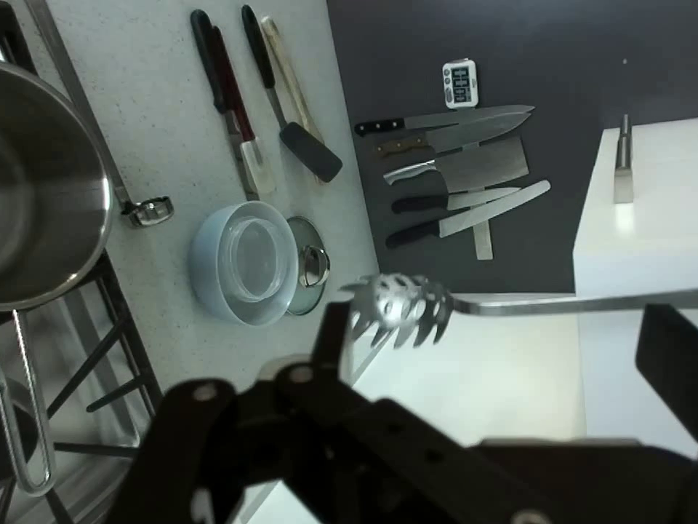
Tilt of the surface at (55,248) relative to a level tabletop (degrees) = 85
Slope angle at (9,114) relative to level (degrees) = 85
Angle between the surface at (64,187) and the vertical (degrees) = 7
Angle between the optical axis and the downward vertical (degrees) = 60
